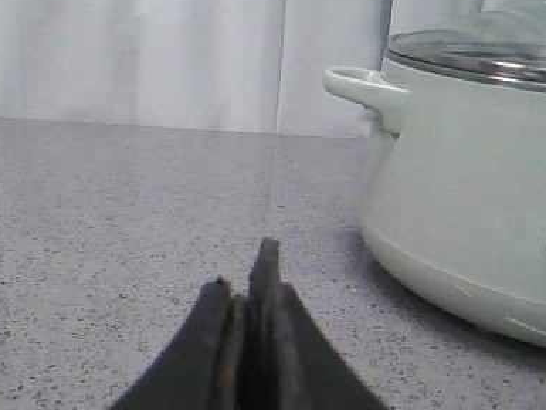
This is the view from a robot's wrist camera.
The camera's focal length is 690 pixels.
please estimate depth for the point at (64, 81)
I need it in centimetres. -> approximately 75.8 centimetres
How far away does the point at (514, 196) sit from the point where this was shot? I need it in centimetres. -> approximately 31.7 centimetres
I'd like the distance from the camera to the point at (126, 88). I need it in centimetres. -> approximately 76.9 centimetres
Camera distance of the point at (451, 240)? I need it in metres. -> approximately 0.342 metres
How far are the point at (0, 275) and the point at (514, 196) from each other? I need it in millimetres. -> approximately 276 millimetres
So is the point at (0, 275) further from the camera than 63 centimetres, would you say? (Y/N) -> N
